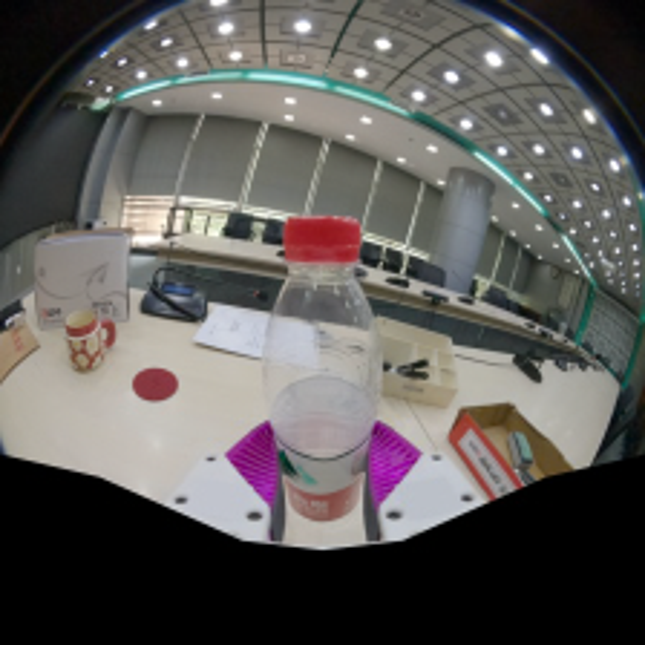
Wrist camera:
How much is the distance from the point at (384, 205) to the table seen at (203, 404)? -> About 5.81 m
